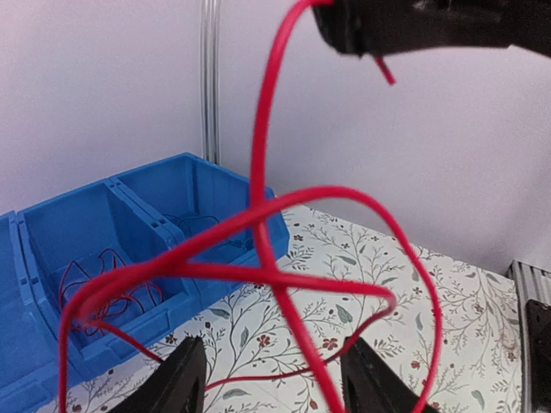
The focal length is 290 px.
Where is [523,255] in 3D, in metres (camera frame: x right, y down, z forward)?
(0.478, 0.102, 0.411)

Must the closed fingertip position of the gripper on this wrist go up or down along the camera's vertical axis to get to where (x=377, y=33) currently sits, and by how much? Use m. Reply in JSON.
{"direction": "up", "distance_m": 0.081}

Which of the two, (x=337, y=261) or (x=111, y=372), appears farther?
(x=337, y=261)

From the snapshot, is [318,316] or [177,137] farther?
[177,137]

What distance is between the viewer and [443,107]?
41.2cm

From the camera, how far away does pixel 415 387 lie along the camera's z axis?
0.24 meters

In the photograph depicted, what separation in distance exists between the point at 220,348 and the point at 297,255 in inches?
7.75

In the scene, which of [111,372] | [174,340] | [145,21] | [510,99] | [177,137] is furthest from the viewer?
[177,137]

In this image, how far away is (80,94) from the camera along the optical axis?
40.6 cm

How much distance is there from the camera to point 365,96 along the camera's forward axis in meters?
0.48

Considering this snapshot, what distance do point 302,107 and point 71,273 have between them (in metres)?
0.51

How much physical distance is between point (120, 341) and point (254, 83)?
0.55 metres

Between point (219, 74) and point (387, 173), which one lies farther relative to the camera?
point (219, 74)

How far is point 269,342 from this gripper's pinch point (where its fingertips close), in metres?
0.23

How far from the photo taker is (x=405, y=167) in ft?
1.61

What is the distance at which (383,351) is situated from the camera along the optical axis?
11.44 inches

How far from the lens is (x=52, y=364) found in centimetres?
18.2

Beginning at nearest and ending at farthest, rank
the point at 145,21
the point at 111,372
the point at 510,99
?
the point at 111,372 < the point at 510,99 < the point at 145,21

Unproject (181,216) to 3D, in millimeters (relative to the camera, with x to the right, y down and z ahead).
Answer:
(-166, 25, 513)

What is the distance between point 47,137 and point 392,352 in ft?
1.94

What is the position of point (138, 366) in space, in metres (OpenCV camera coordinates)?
(-0.144, 0.175, 0.258)

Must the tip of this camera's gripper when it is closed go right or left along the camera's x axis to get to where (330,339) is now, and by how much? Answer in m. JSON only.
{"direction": "right", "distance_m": 0.066}

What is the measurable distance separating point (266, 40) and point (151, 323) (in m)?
0.55

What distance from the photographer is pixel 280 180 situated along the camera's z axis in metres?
0.66

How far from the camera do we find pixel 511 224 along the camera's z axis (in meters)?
0.41

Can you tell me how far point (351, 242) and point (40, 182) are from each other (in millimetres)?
543

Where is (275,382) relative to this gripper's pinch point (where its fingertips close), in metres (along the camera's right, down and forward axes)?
(0.003, 0.130, 0.165)
